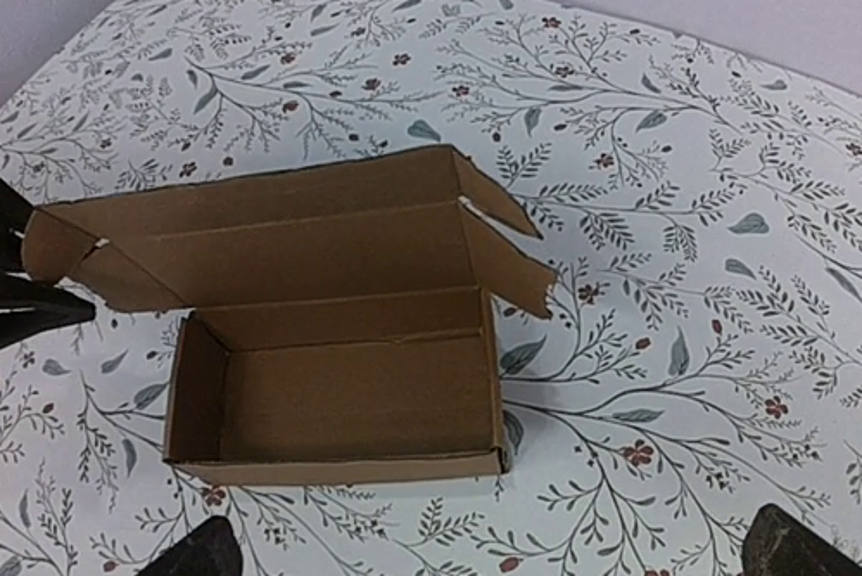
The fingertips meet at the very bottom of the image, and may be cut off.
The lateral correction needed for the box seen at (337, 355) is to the left.
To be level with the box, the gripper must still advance twenty-three centimetres.
